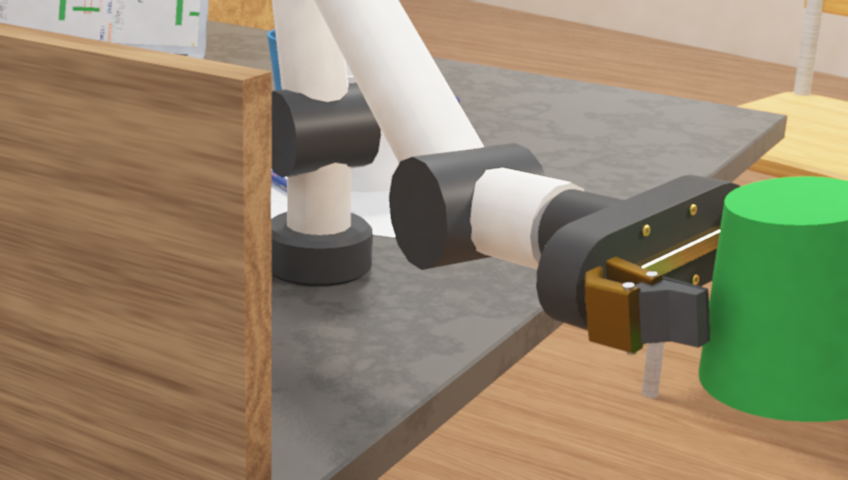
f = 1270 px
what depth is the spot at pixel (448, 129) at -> around 70.1 cm
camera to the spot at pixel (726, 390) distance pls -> around 53.5 cm
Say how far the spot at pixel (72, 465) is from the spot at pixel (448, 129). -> around 26.5 cm
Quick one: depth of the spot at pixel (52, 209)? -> around 59.6 cm
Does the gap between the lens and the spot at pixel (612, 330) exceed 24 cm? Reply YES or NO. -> YES
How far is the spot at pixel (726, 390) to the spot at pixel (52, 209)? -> around 31.7 cm
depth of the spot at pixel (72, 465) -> around 64.2 cm
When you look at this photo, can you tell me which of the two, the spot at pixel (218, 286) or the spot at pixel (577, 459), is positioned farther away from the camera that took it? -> the spot at pixel (577, 459)
